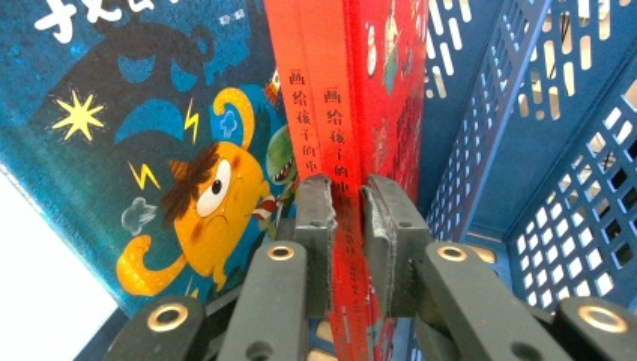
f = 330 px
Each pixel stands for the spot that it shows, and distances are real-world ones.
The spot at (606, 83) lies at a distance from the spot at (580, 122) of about 1.2 inches.
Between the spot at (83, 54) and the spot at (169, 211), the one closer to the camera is the spot at (83, 54).
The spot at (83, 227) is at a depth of 4.8 inches.
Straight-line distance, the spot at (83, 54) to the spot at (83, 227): 2.4 inches.
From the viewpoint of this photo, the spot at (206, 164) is 6.9 inches away.
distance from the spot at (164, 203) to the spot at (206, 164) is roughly 1.3 inches
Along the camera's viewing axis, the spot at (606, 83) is 8.5 inches out.
